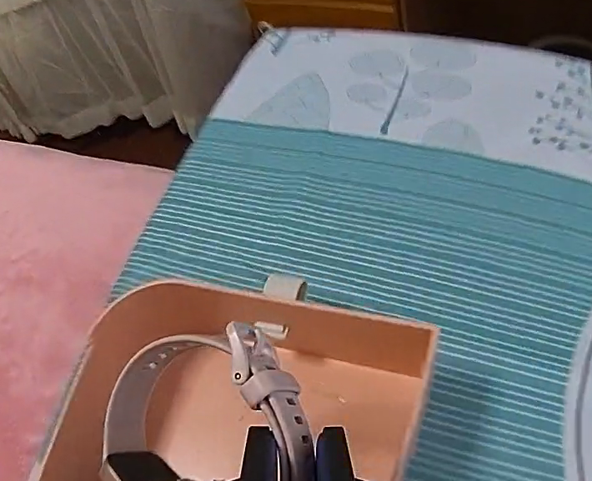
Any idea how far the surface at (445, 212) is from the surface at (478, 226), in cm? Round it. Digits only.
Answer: 2
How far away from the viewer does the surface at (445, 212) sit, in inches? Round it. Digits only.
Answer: 10
